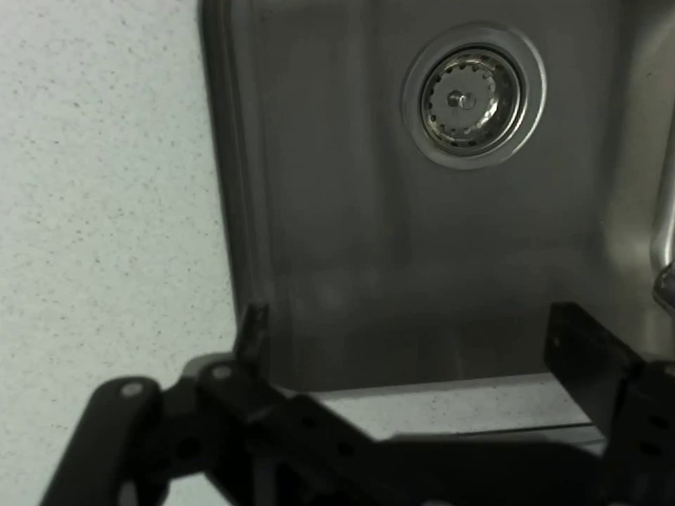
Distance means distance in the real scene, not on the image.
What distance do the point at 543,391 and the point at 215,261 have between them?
0.747 feet

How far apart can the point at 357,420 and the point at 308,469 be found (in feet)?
0.89

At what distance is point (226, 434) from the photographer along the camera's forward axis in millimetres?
112

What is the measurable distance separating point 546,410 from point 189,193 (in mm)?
269

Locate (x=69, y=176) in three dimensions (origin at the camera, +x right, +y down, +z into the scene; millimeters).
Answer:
(-140, -40, 262)

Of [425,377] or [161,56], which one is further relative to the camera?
[425,377]

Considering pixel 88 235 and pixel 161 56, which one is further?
pixel 88 235

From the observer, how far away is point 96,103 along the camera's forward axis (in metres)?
0.25

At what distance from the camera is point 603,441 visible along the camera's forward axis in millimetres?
347

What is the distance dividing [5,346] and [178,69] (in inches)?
7.65

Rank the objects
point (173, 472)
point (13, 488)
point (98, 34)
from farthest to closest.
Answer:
point (13, 488), point (98, 34), point (173, 472)

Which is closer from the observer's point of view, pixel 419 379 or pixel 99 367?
pixel 99 367

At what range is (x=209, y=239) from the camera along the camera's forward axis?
28.6cm

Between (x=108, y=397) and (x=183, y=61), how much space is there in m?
0.19

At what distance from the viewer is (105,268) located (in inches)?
11.20

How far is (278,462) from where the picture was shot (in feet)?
0.30

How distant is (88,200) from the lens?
0.881 feet

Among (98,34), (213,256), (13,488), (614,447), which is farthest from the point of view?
(13,488)

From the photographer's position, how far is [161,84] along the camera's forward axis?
25.0cm

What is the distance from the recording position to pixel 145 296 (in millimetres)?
294

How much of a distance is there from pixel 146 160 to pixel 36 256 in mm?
85

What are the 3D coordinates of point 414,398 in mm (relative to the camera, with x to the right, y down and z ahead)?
(50, 95, 340)

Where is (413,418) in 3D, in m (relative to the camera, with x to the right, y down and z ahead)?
(0.050, 0.110, 0.345)
